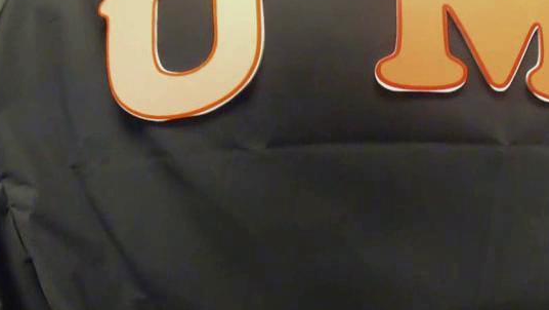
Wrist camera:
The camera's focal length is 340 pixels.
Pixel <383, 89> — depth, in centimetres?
43.8
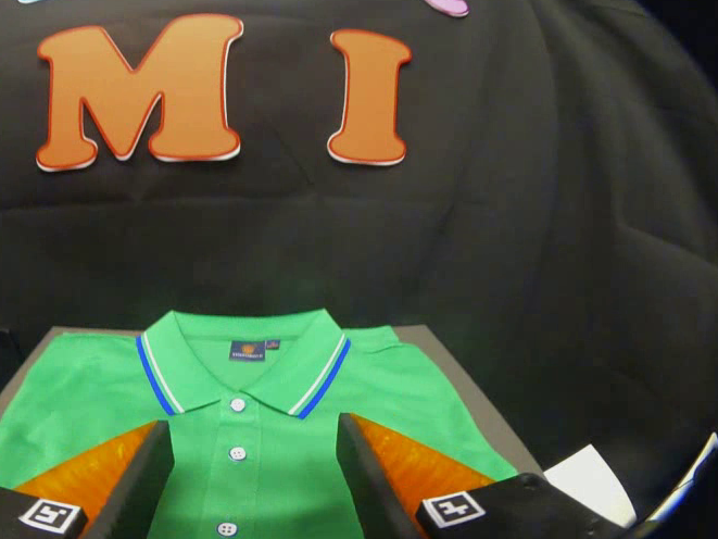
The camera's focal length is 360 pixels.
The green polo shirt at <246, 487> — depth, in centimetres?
15.1
